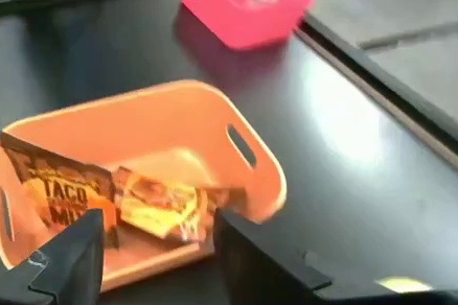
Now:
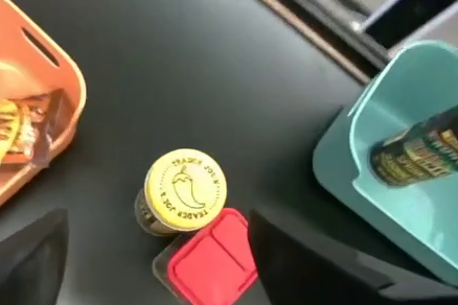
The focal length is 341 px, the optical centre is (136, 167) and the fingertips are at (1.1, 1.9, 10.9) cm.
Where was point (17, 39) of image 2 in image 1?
[216, 134]
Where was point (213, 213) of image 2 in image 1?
out of view
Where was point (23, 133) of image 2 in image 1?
[197, 214]
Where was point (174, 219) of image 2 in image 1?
out of view
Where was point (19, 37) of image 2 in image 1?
[221, 132]
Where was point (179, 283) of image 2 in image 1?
out of view
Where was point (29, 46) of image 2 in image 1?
[228, 142]
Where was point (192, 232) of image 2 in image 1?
out of view
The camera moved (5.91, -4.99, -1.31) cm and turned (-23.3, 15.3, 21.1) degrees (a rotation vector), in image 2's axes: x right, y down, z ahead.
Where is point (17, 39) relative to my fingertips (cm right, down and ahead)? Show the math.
Match in image 1: (216, 134)
Lens distortion: small
Without the rotation = (216, 134) rotated by (23.3, -15.3, -21.1) degrees = (82, -30)
Parallax in y = -30 - 39 = -69 px
Pixels from centre = -30 - 167 = -197 px
Depth = (focal length · move down - pixels from centre · move ahead) / parallax = (341 · (-4.99) - (-197) · (-1.31)) / (-69) = (-1701.59 - 258.07) / (-69) = -1959.66 / (-69) = 28.4 cm
Right of the camera ≈ -10.0 cm
Down from the camera ≈ -10.8 cm
From the fingertips = (right, down, depth) - fingertips = (-10.0, -10.8, 28.4) - (1.1, 1.9, 10.9) = (-11.1, -12.7, 17.5) cm
Between the fingers? no
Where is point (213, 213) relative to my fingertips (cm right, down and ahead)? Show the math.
Match in image 1: out of view, so can't triangulate
Depth ≈ 20.5 cm
Right of the camera = (x - centre x) · depth / focal length = (213 - 136) · 20.5 / 341 = 4.6 cm
Down from the camera = (y - centre y) · depth / focal length = (213 - 167) · 20.5 / 341 = 2.8 cm
From the fingertips = (right, down, depth) - fingertips = (4.6, 2.8, 20.5) - (1.1, 1.9, 10.9) = (3.5, 0.9, 9.6) cm
Between the fingers? no
